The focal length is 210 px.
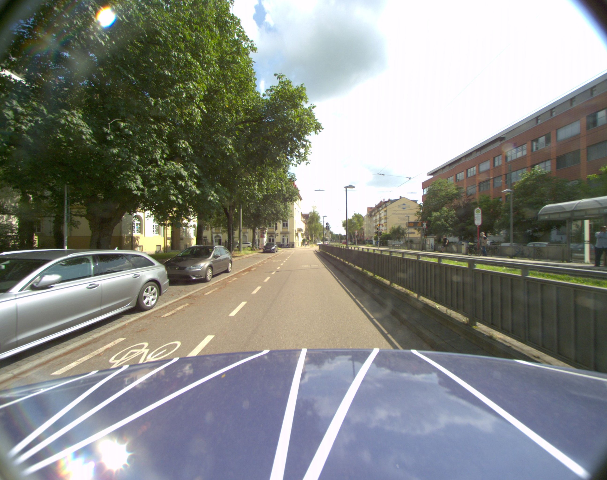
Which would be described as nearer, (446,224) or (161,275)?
(161,275)

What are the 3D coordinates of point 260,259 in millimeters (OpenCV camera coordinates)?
(-4232, 1621, 20508)

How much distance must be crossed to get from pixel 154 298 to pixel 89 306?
1578 millimetres

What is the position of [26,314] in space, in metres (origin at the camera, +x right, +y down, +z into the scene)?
(-3.72, 0.96, 2.85)

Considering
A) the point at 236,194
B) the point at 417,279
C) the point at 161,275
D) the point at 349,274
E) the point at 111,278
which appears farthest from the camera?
the point at 236,194

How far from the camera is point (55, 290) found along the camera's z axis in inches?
127

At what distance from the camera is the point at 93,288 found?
3.75m

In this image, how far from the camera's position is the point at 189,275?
784cm

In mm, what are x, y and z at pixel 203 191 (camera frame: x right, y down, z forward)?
(-3828, -1935, 8061)

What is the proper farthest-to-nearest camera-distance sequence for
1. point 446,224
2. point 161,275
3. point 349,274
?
point 446,224
point 349,274
point 161,275

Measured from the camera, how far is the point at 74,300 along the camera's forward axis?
338cm

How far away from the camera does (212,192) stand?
8.04 metres

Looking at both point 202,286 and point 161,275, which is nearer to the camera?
point 161,275

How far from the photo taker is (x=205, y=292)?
24.8 ft

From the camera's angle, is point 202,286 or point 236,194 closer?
point 202,286

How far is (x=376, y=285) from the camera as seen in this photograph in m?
6.76

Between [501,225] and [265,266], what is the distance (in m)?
29.6

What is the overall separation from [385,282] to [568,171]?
1811 inches

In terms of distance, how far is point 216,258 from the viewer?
934cm

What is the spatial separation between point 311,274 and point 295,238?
44.4m

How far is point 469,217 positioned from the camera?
32.9m

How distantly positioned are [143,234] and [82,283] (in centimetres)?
2775

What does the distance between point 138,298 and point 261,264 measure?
11316mm
